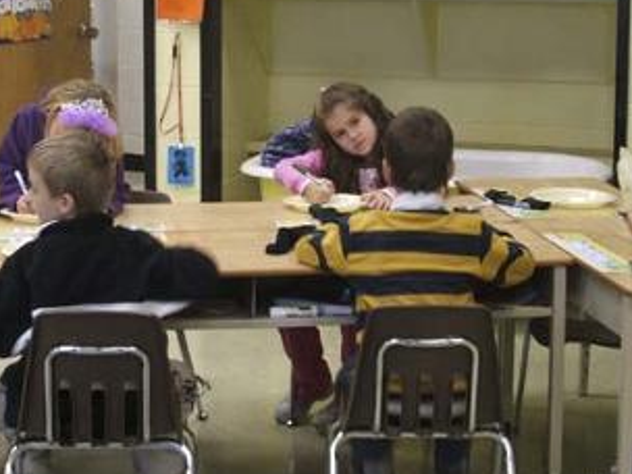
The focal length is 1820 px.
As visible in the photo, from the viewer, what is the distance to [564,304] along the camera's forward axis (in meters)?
4.18

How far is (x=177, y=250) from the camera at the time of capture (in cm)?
392

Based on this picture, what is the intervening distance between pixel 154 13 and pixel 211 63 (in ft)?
0.92

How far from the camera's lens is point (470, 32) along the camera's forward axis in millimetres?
7268

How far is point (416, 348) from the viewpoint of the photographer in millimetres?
3769

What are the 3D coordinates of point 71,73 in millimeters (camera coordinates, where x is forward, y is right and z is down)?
(8138, -1096, -732)

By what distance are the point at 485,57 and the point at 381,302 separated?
3.44 m

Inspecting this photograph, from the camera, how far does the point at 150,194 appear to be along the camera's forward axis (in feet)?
16.8

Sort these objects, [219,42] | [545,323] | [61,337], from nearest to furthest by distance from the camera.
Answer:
[61,337] → [545,323] → [219,42]

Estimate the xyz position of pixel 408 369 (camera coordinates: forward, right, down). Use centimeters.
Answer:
(379, 19, 27)

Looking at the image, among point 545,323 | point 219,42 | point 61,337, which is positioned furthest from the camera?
point 219,42

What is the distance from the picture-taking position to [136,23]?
9.31 m

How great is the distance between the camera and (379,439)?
13.7ft

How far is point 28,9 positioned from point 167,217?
10.4 ft

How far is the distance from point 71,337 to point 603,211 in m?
1.65

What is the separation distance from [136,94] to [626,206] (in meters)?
5.17

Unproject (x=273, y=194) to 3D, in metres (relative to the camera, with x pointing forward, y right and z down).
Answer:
(6.63, -0.16, -0.16)

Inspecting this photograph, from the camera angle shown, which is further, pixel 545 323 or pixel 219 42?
pixel 219 42

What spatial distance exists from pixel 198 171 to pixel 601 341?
251cm

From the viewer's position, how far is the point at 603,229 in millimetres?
4461

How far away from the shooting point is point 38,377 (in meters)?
3.69

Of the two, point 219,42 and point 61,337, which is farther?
point 219,42

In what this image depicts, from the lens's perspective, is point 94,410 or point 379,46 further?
point 379,46
